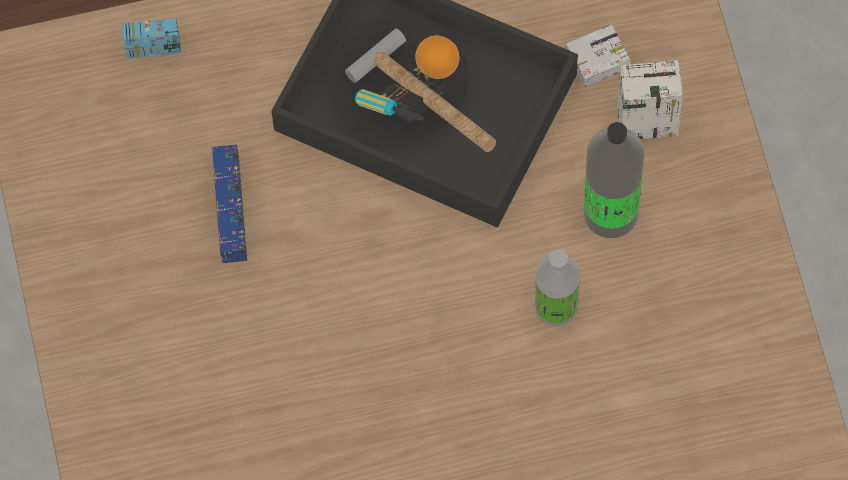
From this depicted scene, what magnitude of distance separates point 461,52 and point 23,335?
1.283 meters

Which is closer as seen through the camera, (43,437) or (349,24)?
(349,24)

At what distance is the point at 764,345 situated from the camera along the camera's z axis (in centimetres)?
549.2

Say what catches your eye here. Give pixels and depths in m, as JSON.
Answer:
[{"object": "bottle", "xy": [613, 181], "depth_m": 5.365}]

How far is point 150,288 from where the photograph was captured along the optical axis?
218.49 inches

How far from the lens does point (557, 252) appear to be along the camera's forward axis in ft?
17.536

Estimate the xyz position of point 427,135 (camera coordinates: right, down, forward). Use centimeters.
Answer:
(0.6, -16.8, 564.2)

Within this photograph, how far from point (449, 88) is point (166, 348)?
2.064 ft

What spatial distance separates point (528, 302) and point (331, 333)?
31.5 centimetres

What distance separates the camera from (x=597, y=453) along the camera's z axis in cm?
542.7

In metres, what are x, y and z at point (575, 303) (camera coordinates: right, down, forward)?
(0.237, 0.099, 5.463)

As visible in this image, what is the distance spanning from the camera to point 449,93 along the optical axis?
18.561 ft

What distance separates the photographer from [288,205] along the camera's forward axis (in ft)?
18.378

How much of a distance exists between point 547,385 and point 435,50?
22.31 inches

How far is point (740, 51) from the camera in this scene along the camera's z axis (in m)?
6.746

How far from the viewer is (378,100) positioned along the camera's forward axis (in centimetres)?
558.8

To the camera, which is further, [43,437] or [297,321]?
[43,437]
